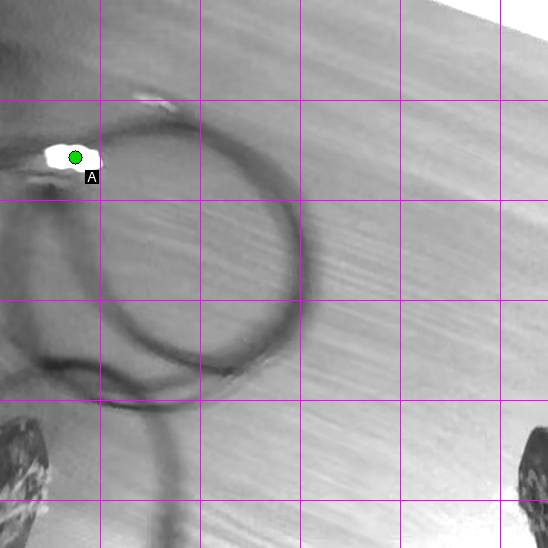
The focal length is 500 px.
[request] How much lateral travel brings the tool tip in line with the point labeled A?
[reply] Left: 152 mm.
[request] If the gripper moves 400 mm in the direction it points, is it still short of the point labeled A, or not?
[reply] Nope.
